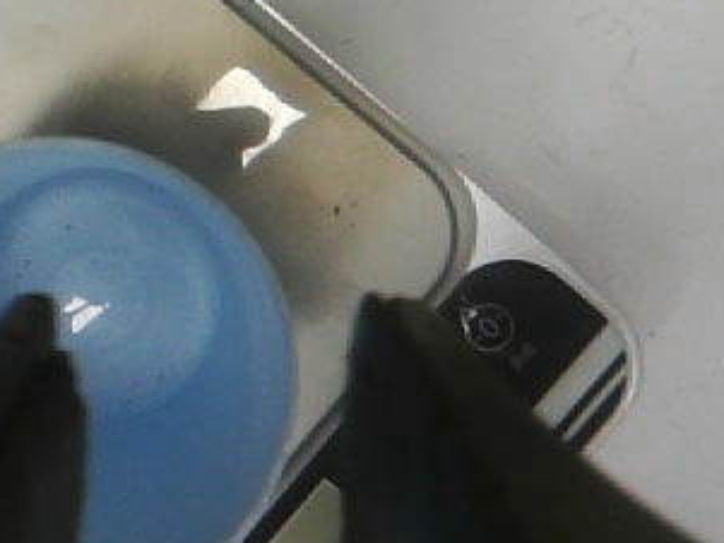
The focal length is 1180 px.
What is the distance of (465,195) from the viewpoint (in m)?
0.266

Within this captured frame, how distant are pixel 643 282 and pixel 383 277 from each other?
7.7 cm

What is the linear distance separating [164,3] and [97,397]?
0.296ft

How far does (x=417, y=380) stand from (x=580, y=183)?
0.203 metres

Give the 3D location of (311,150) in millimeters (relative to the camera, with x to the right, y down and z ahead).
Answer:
(-11, -26, 259)

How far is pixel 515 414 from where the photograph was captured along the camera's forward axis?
0.330 feet

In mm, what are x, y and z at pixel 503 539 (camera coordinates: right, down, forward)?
(9, 18, 84)

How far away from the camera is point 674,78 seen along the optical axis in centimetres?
30.2

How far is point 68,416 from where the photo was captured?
120mm

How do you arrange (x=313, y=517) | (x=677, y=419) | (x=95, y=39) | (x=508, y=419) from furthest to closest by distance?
(x=677, y=419)
(x=313, y=517)
(x=95, y=39)
(x=508, y=419)

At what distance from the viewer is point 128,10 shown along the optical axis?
24.9 centimetres

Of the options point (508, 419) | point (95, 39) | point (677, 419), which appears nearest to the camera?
point (508, 419)

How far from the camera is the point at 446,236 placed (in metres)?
0.267

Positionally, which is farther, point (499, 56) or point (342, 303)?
point (499, 56)

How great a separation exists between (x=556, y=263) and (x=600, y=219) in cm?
2.5

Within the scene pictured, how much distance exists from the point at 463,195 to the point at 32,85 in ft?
0.321

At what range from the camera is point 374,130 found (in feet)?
0.854

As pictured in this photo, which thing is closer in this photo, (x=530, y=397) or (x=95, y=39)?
(x=95, y=39)

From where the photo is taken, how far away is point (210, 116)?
0.255 m

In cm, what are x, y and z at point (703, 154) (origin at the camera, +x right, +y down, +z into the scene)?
(8.4, -3.0, 30.5)

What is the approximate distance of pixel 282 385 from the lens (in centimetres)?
19.4

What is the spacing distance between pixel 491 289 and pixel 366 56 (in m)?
0.064

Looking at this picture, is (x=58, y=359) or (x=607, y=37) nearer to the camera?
(x=58, y=359)
